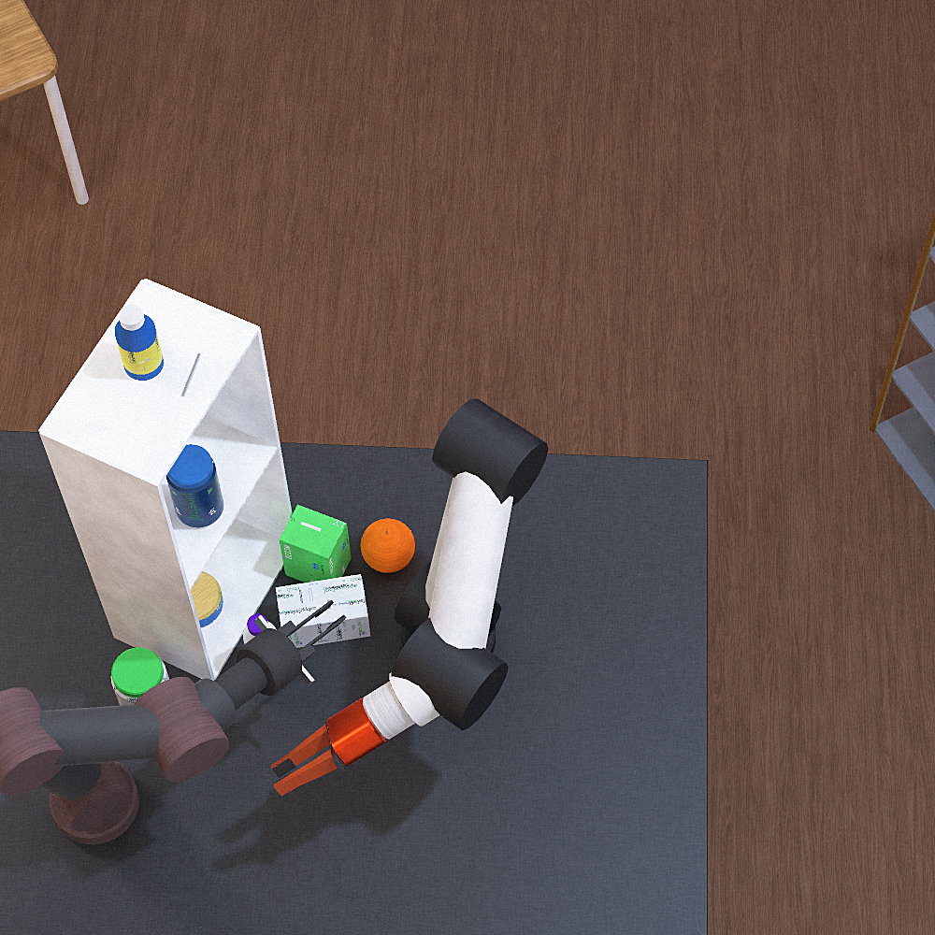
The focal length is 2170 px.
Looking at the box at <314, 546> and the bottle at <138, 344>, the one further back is the box.
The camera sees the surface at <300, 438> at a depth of 14.9ft.
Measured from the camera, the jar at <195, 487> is 9.5ft away.
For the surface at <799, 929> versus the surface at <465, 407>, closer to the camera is the surface at <465, 407>.
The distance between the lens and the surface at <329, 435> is 14.9ft.
